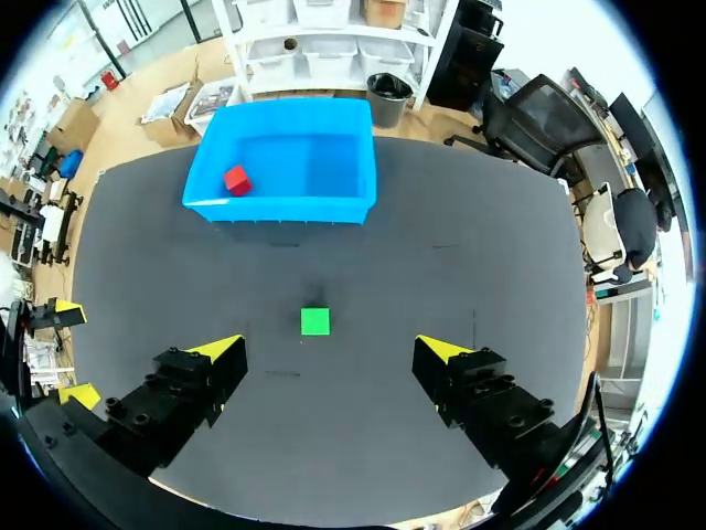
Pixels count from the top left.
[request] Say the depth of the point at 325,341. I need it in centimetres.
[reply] The depth of the point at 325,341 is 26.3 cm.
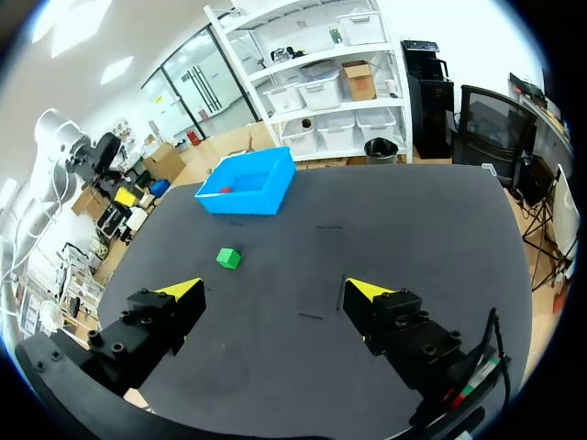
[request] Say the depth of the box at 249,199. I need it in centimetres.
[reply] The depth of the box at 249,199 is 39.9 cm.
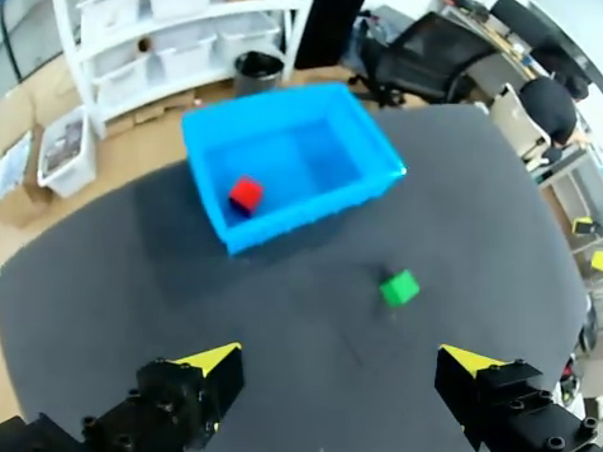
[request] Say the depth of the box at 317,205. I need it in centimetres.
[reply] The depth of the box at 317,205 is 26.7 cm.
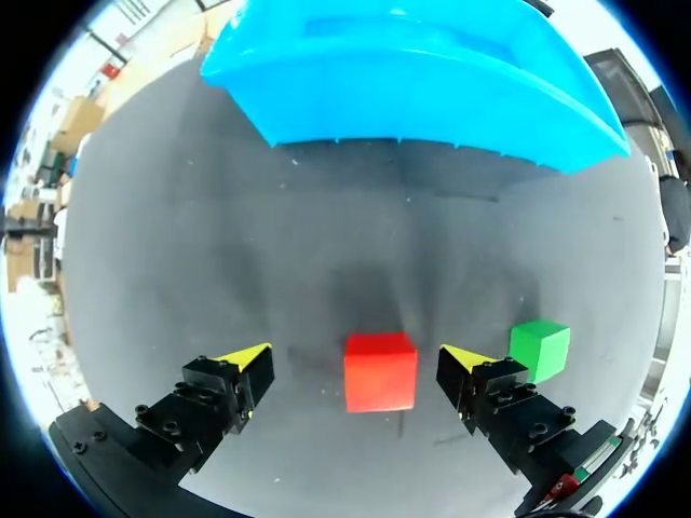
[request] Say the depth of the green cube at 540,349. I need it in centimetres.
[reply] The depth of the green cube at 540,349 is 8.5 cm.
